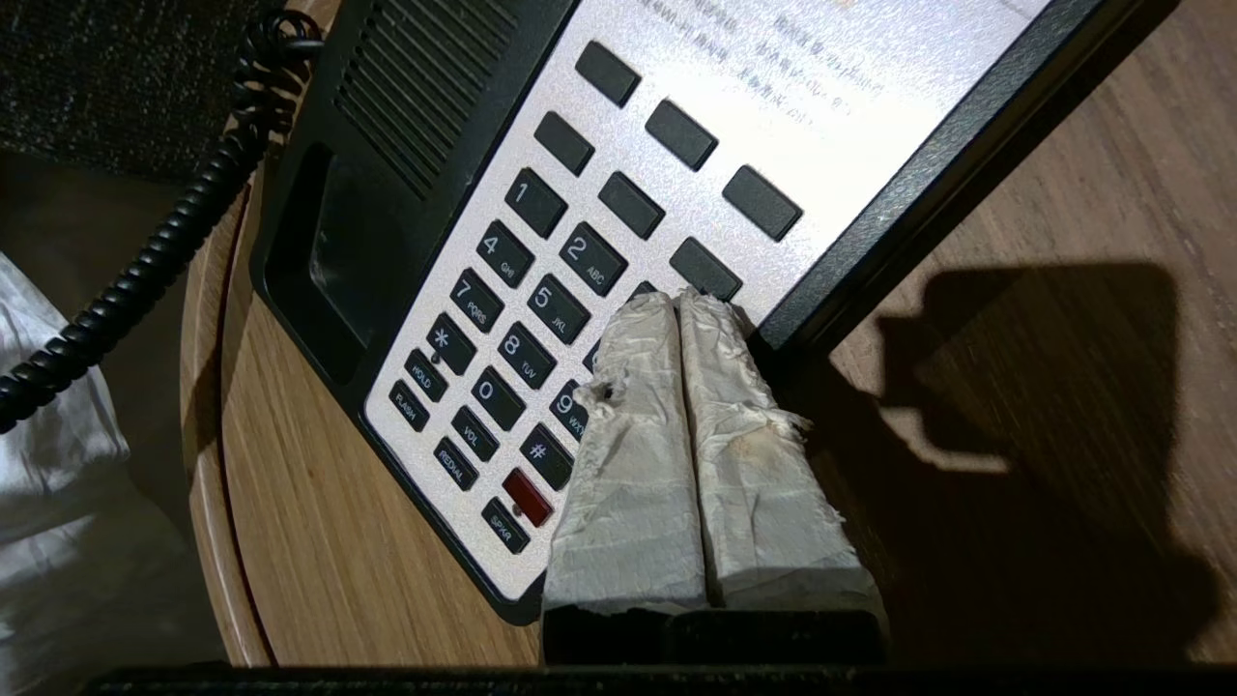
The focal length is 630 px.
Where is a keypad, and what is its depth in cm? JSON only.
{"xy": [556, 307], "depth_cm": 14.3}
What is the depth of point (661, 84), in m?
0.124
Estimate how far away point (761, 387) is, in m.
0.095
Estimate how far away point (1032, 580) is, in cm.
14.3
